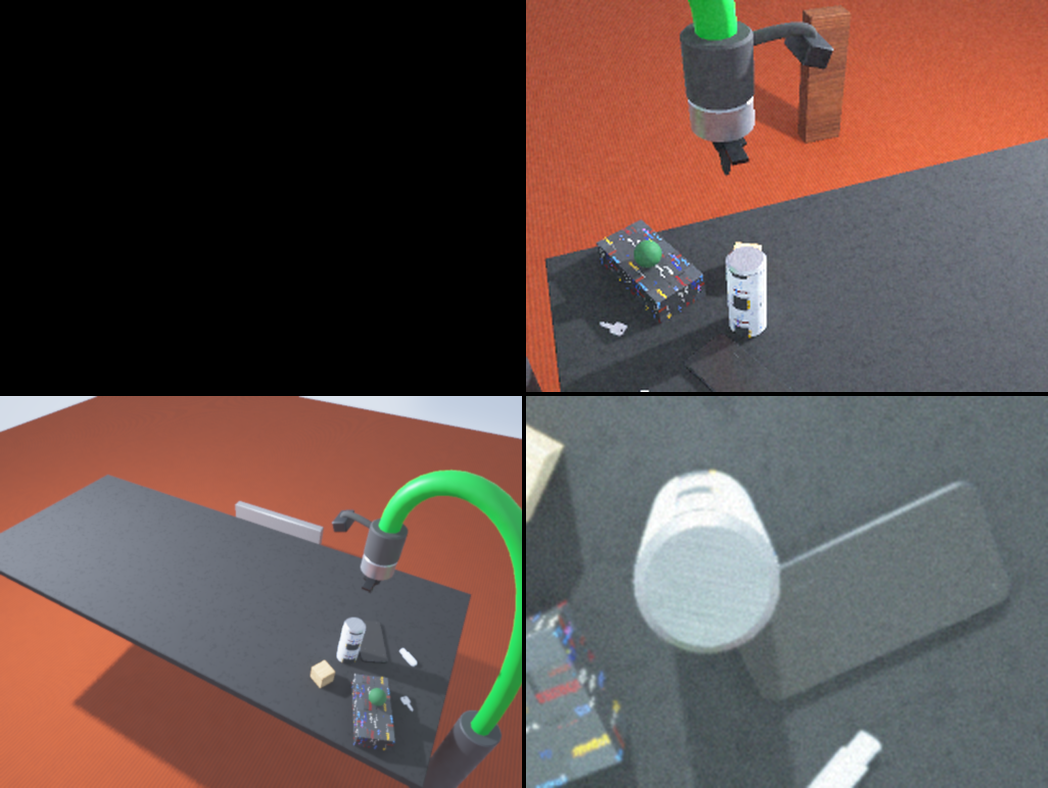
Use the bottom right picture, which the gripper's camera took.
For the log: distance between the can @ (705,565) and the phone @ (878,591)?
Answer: 6.4 in
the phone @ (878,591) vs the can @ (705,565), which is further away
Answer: The phone
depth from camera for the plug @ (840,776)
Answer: 17.2 in
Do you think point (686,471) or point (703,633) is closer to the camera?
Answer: Point (703,633)
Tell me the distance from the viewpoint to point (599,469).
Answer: 15.3 in
